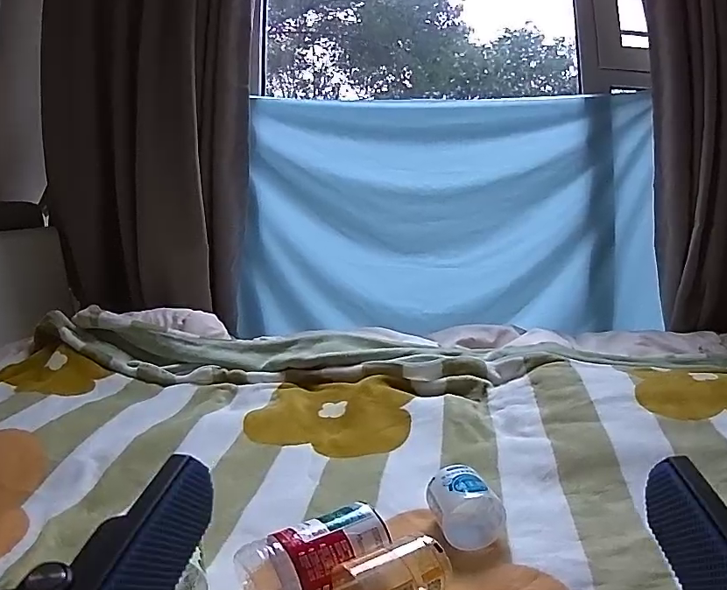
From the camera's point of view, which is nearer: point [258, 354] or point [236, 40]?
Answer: point [258, 354]
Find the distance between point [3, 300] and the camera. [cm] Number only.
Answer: 98.6
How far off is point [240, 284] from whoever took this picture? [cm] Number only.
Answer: 132.6
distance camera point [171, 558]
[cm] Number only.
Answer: 9.1
